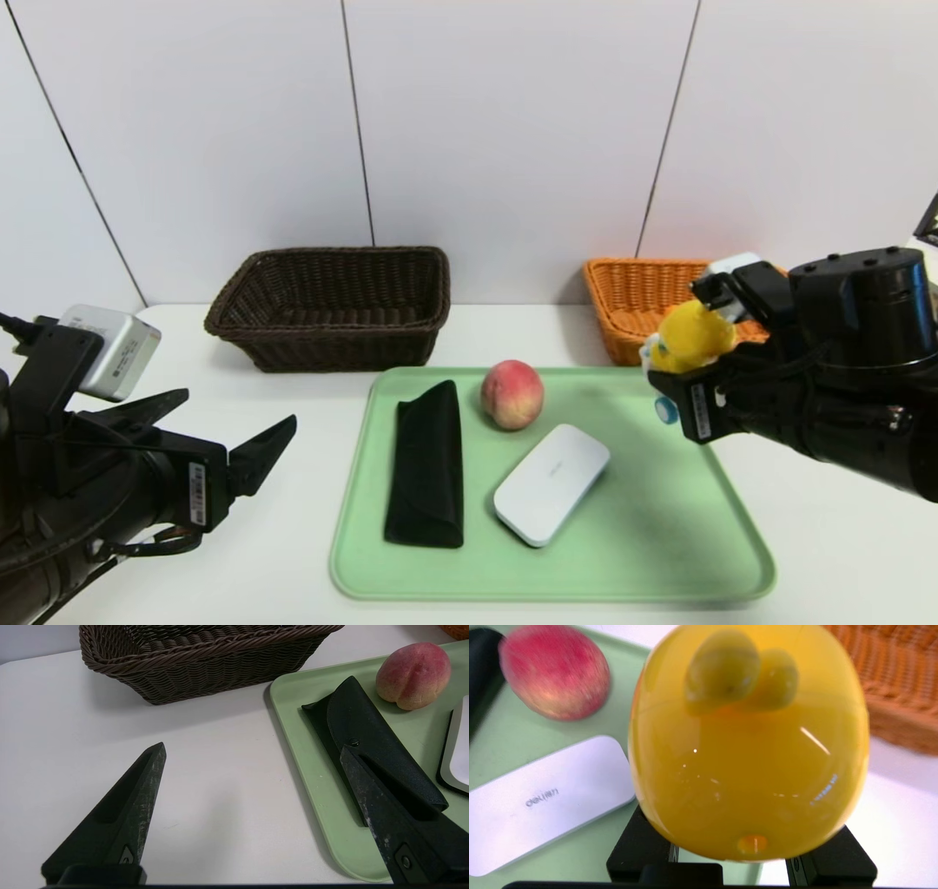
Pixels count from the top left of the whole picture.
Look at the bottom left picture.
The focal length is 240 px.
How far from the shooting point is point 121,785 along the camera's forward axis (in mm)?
86

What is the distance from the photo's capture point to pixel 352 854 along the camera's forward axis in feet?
0.743

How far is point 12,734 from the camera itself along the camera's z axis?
324 millimetres

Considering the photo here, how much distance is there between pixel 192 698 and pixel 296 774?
180 mm

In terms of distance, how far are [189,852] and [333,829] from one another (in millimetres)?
148

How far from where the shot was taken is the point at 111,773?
0.939 feet

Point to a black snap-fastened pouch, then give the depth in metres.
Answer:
[374,735], 0.249 metres

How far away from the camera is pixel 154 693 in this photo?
30.3 centimetres

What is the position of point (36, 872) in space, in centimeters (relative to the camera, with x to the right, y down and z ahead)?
(-19.9, 11.4, 23.5)

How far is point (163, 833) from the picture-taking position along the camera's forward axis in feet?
0.814

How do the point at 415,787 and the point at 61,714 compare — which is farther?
the point at 61,714

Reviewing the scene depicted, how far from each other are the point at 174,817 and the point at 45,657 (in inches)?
15.01

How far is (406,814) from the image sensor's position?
7.5cm

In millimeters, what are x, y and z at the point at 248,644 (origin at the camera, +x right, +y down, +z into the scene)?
(15, -117, 242)

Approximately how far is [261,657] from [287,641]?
0.119 feet

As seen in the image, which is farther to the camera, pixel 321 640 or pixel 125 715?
pixel 125 715

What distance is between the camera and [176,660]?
0.239 m

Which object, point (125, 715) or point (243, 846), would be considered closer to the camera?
point (243, 846)
